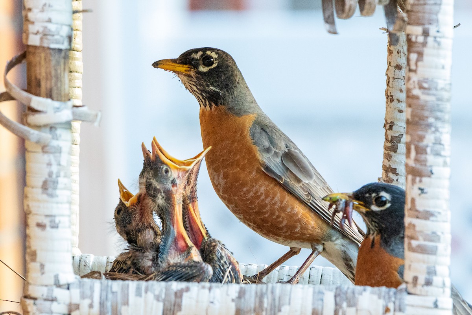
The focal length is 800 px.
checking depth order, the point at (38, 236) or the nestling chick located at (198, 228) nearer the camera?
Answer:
the point at (38, 236)
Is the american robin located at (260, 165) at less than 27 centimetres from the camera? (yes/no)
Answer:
no
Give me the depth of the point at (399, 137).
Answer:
63.7 centimetres
